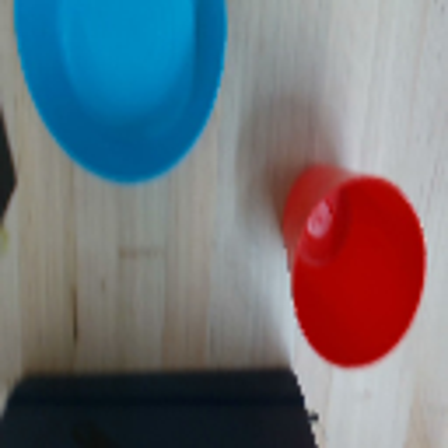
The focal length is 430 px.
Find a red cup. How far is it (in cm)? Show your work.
Location: (358, 264)
Edge pixels: (292, 271), (425, 271)
Apparent span = 425 - 292 = 133 px
Real span ≈ 7.8 cm
Depth = focal length × real span / apparent span = 430 × 7.8 / 133 = 25.2 cm
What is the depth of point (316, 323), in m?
0.243
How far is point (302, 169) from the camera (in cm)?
27.8
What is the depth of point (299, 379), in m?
0.303
